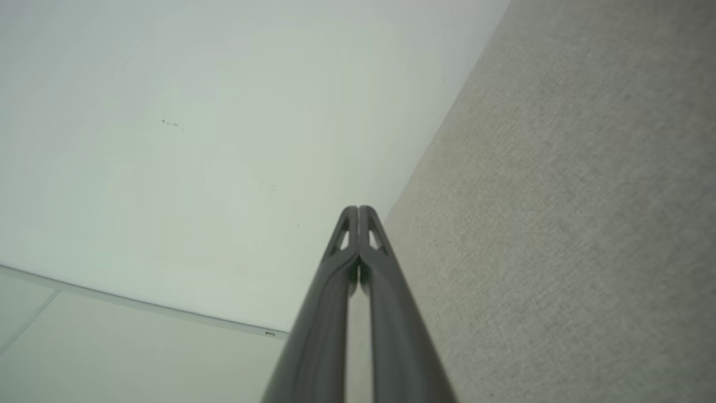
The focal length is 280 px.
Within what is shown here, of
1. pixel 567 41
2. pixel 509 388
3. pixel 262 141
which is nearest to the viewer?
pixel 509 388

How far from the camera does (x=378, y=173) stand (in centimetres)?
66.1

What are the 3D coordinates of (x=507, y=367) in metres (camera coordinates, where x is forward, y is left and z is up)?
(0.174, -0.098, -0.110)

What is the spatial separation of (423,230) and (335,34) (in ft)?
1.301

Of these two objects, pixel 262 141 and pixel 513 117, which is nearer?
pixel 513 117

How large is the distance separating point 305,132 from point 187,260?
24.16 inches

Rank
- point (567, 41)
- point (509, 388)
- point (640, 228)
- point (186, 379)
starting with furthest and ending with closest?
point (186, 379) → point (567, 41) → point (509, 388) → point (640, 228)

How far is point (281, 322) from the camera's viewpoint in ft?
3.468

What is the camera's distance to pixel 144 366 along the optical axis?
796mm

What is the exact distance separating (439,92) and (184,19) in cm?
50.2

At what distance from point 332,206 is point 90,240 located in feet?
2.640

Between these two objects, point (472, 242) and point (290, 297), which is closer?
point (472, 242)

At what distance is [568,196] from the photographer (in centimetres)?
16.6

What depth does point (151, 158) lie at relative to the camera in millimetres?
670

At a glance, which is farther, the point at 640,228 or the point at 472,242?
the point at 472,242

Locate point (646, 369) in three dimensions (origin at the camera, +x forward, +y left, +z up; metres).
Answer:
(0.111, -0.127, -0.075)

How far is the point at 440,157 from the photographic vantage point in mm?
355

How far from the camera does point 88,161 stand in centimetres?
68.2

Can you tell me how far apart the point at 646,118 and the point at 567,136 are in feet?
0.144

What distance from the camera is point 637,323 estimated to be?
11.8 centimetres

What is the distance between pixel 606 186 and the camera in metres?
0.146

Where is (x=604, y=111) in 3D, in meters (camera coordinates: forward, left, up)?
(0.158, -0.148, 0.052)

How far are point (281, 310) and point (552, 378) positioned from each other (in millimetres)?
998
